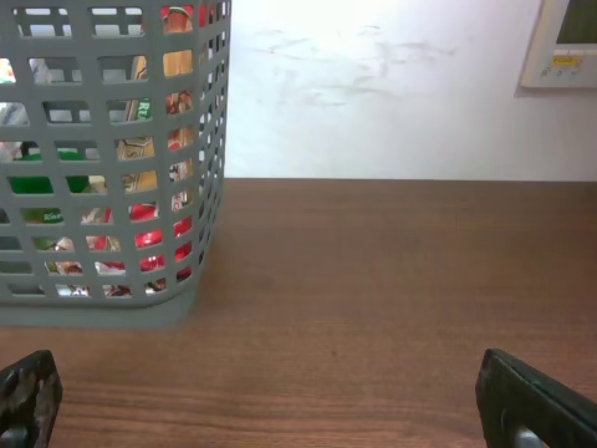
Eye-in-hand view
[request] For the next grasp on the green-lidded jar at column 27, row 186, shift left or shift right?
[reply] left
[request] Estimate how much forward motion is left before the fingertips draw level with the green-lidded jar at column 27, row 186.
[reply] ~7.0 inches
